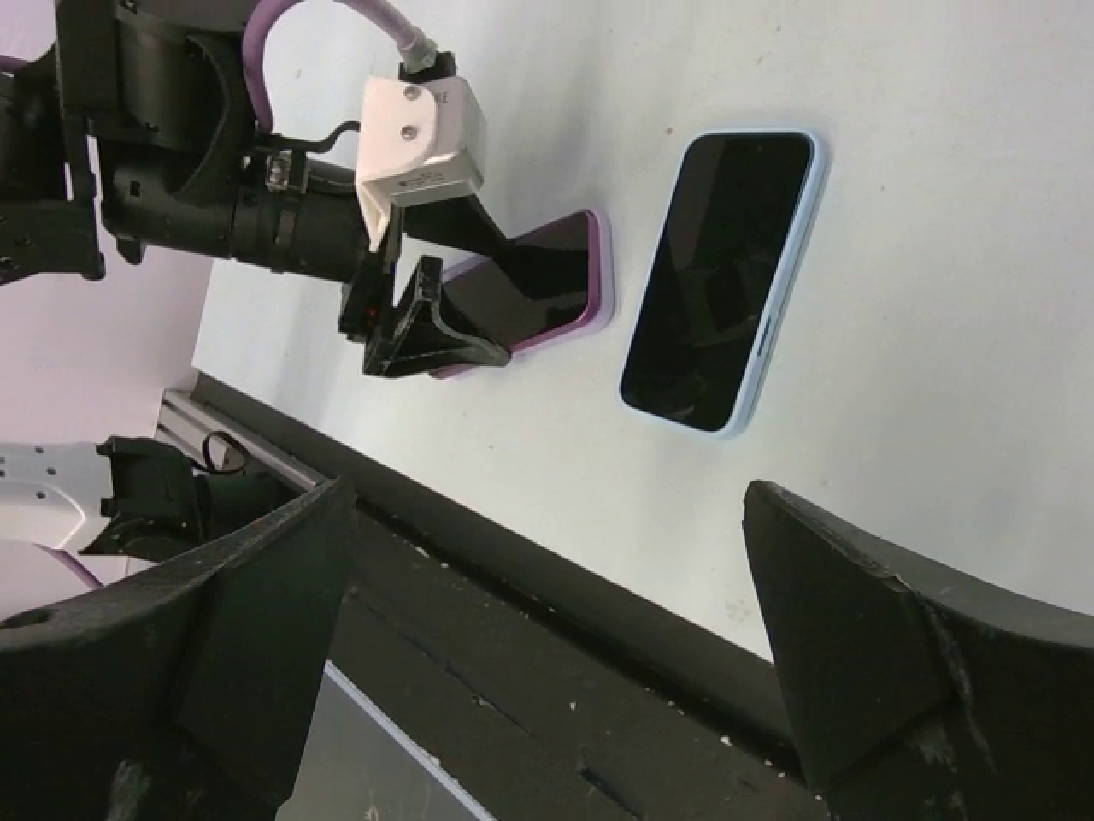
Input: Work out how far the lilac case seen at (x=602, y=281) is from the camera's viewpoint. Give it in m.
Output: 0.382 metres, roughly.
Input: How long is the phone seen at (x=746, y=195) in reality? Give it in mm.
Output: I'd say 147 millimetres.
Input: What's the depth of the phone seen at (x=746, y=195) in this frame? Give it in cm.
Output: Roughly 31.9 centimetres from the viewpoint.
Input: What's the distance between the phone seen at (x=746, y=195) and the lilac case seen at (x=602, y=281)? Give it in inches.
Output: They're about 3.7 inches apart.
